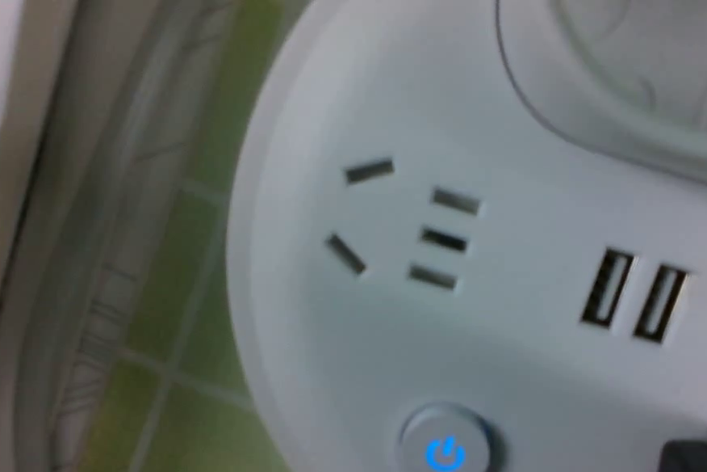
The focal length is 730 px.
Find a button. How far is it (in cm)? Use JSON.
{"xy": [443, 441], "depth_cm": 11.7}
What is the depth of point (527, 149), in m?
0.11
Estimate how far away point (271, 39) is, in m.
0.13
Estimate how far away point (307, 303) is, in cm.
11.6
